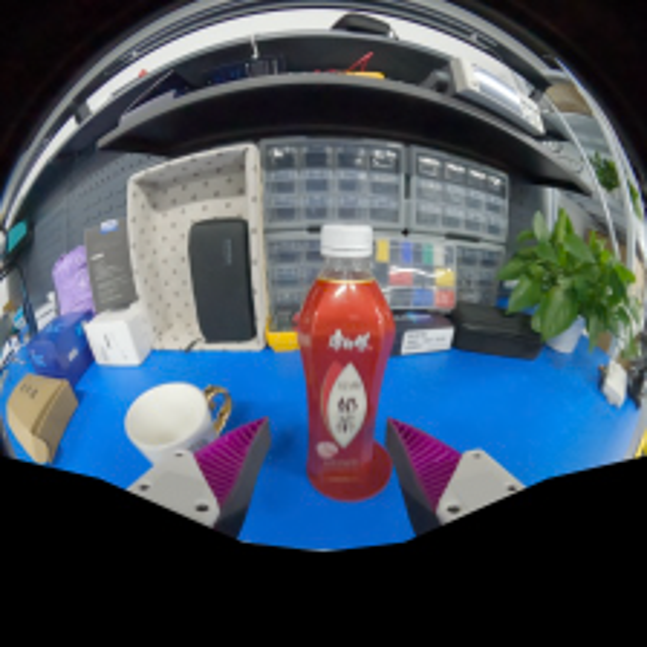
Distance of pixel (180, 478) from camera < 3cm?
No
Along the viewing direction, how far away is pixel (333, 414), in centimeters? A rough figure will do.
17cm
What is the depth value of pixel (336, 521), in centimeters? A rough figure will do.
17cm
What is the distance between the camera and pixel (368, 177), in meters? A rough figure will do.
0.42m
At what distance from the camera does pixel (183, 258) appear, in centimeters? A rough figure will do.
44cm
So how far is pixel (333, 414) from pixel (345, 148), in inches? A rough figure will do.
17in
